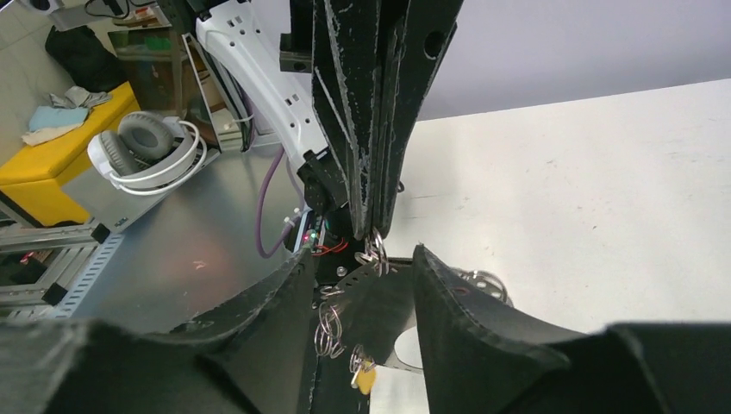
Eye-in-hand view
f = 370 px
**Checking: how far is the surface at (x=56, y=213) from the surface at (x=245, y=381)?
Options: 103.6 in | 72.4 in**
103.6 in

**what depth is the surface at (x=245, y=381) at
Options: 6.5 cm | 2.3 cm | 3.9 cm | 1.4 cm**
6.5 cm

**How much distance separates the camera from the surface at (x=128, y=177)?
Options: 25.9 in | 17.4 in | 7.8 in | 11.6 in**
25.9 in

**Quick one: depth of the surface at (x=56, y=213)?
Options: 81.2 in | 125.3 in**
81.2 in

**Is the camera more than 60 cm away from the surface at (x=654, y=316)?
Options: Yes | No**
No

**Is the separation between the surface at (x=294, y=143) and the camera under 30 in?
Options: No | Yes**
Yes

